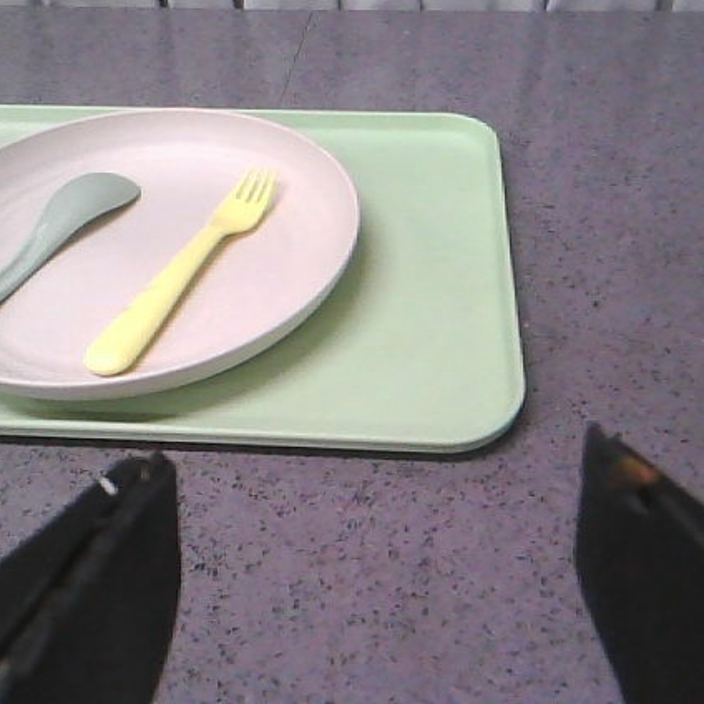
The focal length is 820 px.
Question: By how much, and which way, is the fork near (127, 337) off to the side of the gripper (centimeters)? Positive means right.
Answer: -10.9

Question: Gripper needs to go left or right to reach the tray near (404, 362)?
Answer: right

Question: Give me the fingertip distance to the plate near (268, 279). [centimeters]
Answer: 29.8

Question: Question for the scene: gripper goes 10cm ahead in its facing direction — is the tray near (404, 362) still beyond it? (yes/no)
Answer: Yes.

